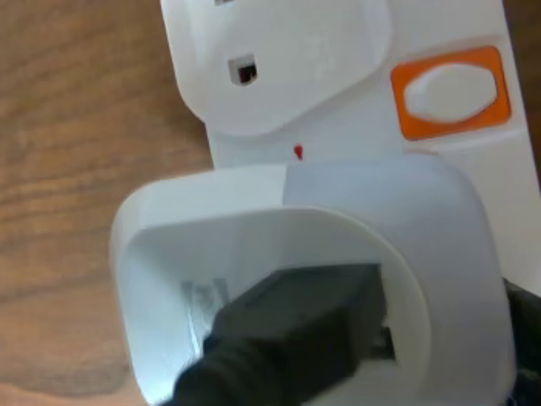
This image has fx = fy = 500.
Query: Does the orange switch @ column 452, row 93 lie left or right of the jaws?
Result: right
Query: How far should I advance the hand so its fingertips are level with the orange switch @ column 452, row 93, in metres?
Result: 0.025
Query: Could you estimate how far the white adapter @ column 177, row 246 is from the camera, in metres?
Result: 0.087
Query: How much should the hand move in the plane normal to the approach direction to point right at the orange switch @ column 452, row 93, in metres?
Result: 0.050 right and 0.042 up
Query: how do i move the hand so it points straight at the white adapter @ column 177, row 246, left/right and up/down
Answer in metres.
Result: 0.005 left and 0.021 up
